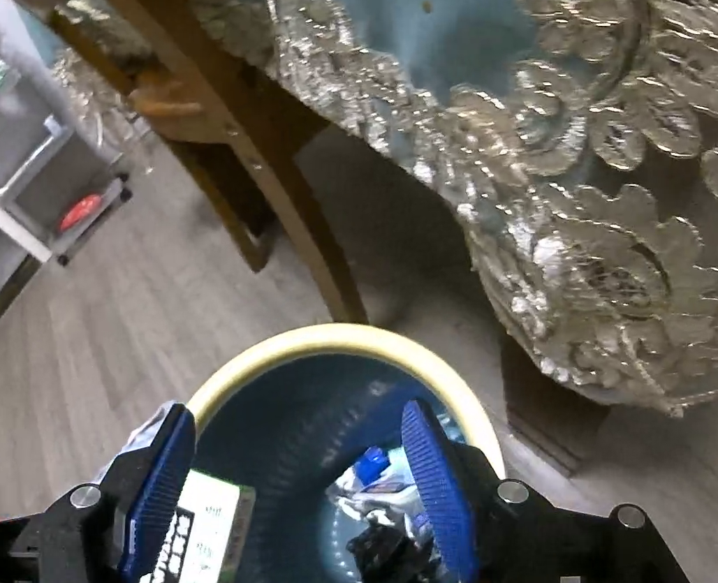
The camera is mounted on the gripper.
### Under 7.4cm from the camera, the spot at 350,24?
No.

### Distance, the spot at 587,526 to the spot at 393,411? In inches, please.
Roughly 12.4in.

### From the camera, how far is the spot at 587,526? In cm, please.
Roughly 6.8cm.

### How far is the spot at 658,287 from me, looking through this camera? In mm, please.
Roughly 107mm.

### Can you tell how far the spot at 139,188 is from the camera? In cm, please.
Roughly 119.9cm.

